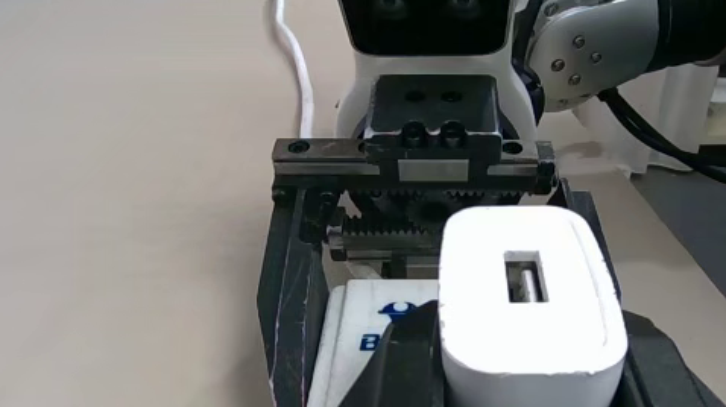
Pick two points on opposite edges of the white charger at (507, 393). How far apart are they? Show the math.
Physical size ≈ 2.0 cm
Endpoints: (447, 396), (615, 390)
Size in the image = √((615 − 447)² + (396 − 390)²) = 168 px
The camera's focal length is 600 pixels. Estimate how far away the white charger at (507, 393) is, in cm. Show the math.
Depth = focal length × physical size ÷ size in the image = 600 × 2.0 ÷ 168 = 7.1 cm
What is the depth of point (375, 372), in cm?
7.5
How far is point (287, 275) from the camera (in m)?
0.140
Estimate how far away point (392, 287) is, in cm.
14.1
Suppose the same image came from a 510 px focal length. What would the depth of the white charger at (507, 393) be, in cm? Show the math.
Depth = focal length × physical size ÷ size in the image = 510 × 2.0 ÷ 168 = 6.1 cm
